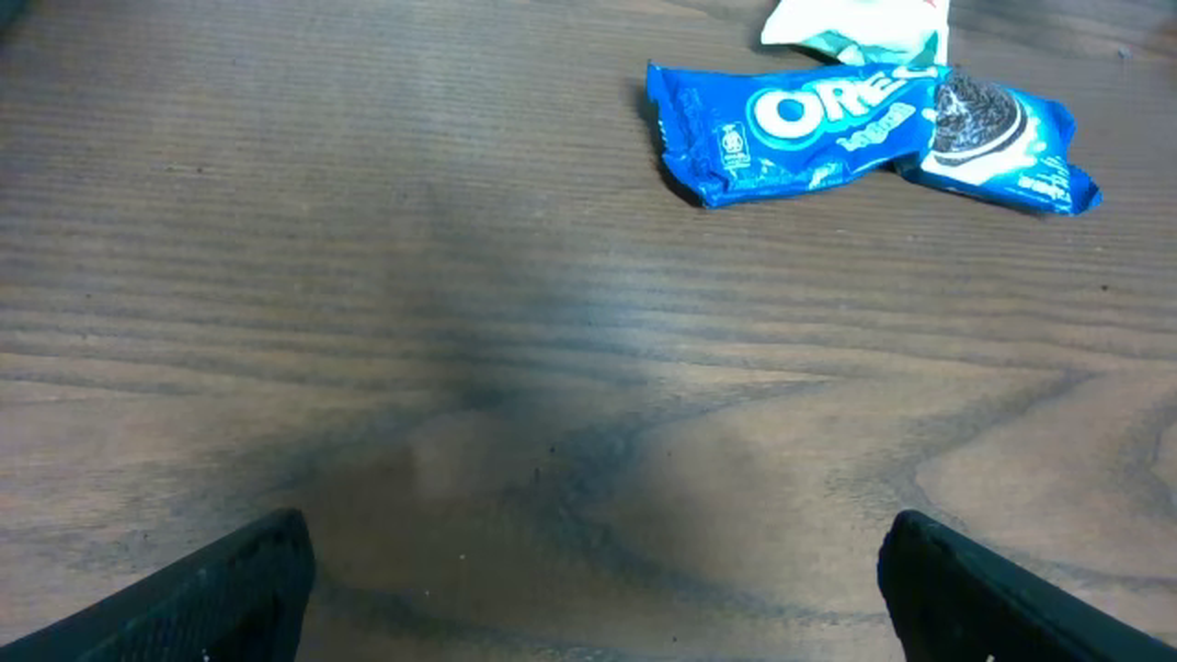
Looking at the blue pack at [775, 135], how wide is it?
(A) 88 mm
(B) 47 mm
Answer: B
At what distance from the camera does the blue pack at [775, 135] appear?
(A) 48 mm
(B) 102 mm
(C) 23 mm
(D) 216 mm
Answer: D
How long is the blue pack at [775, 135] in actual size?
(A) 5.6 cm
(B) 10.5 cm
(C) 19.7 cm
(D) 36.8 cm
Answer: B
